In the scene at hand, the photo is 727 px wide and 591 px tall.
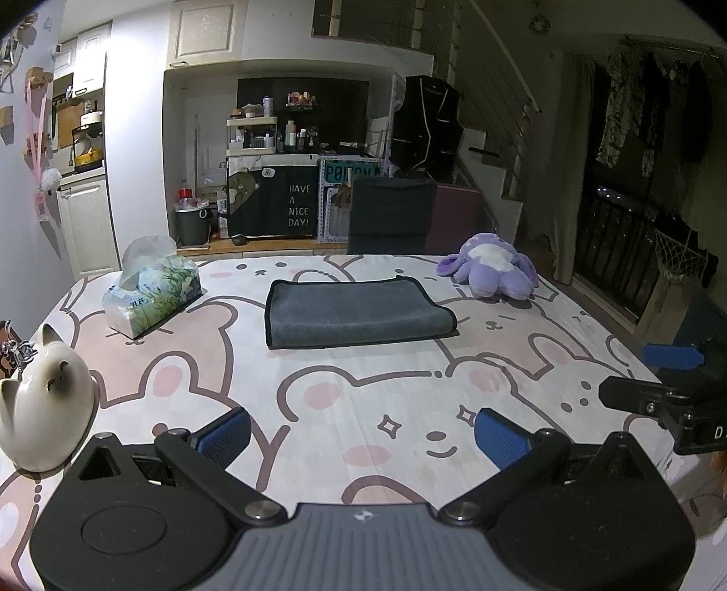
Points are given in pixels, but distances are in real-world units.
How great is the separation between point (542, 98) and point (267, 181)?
2.420m

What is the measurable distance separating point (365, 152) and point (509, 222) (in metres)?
1.264

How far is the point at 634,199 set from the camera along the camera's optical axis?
197.8 cm

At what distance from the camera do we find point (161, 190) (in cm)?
177.4

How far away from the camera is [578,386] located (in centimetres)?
46.7

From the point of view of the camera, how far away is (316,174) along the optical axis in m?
2.052

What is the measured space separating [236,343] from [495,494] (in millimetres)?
477

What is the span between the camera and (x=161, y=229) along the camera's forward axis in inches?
75.64

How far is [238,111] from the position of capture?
1.788m

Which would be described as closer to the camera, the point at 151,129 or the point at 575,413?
the point at 575,413

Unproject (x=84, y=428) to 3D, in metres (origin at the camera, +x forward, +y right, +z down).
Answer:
(0.305, -0.346, 0.120)

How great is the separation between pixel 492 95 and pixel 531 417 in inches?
95.41

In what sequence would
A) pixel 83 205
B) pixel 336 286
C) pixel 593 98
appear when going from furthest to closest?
pixel 593 98
pixel 83 205
pixel 336 286

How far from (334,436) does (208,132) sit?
2538 millimetres

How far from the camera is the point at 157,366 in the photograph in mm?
425

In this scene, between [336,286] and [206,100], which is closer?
[336,286]

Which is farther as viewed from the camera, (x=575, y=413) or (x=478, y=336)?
(x=478, y=336)

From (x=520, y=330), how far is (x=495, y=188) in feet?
6.948

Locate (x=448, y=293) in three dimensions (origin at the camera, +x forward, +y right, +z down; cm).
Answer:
(68.7, 17.8, -7.9)

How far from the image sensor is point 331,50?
59.36 inches

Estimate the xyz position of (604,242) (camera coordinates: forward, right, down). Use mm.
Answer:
(2422, 2181, -801)

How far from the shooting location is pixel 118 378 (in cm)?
39.1

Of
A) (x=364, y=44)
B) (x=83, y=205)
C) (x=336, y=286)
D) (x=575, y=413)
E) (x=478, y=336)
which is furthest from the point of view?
(x=83, y=205)
